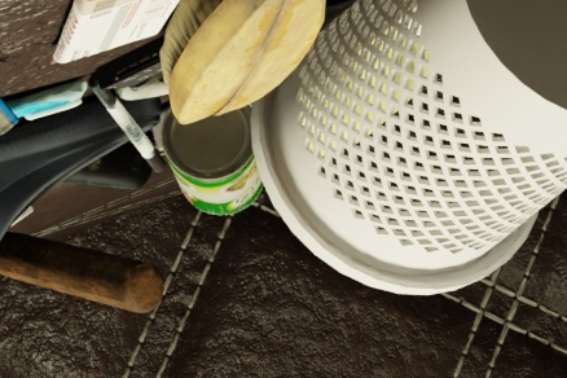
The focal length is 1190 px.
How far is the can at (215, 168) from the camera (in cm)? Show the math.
Opposite edges: (226, 113), (226, 216)
Physical size across the view ~ 7.3 cm
Apparent size = 216 - 113 = 103 px
Depth = focal length * physical size / apparent size = 1190 * 7.3 / 103 = 84.3 cm
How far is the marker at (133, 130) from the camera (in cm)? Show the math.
Opposite edges: (99, 87), (163, 170)
Physical size across the view ~ 6.7 cm
Apparent size = sqrt((163 - 99)**2 + (170 - 87)**2) = 105 px
Depth = focal length * physical size / apparent size = 1190 * 6.7 / 105 = 75.9 cm
